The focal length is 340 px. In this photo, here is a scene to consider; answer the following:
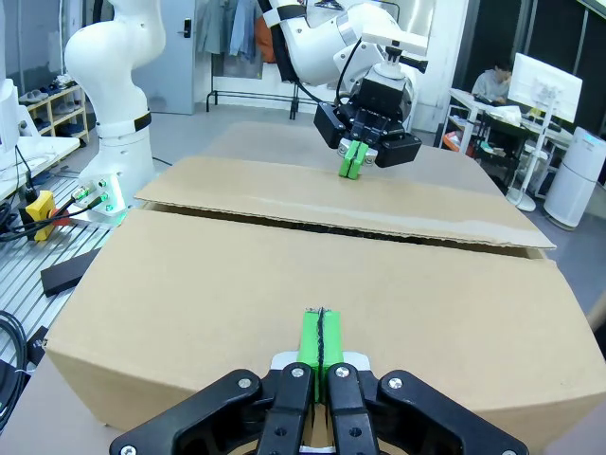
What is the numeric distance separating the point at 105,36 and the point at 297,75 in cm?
33.2

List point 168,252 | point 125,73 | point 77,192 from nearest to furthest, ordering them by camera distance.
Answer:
point 168,252
point 125,73
point 77,192

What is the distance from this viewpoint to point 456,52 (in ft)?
11.00

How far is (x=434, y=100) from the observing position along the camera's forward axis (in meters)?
3.74

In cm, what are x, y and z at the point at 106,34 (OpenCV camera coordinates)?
(-32.1, -32.7, 41.9)

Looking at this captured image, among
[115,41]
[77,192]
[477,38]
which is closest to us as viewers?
[115,41]

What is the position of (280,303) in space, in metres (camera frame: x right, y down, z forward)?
(-0.012, 0.034, 0.172)

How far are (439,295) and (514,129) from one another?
9.039 ft

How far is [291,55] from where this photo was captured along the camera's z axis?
50.0 cm

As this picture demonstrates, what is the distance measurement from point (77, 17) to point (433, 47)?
12.430ft

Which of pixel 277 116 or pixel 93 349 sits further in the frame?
pixel 277 116

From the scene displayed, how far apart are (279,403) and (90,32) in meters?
0.58

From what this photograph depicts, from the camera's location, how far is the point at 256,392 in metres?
0.09

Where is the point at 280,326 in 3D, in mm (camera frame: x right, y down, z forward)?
(-11, 43, 161)

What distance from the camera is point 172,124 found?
3288 millimetres

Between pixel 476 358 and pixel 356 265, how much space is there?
0.288 feet

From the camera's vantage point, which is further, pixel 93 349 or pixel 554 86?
pixel 554 86

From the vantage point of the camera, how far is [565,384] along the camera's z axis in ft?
0.47

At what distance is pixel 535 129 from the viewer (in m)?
2.42

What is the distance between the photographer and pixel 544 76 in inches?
83.06

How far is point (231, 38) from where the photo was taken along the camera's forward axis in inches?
128.78

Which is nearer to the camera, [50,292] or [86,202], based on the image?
[50,292]

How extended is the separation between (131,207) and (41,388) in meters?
0.51
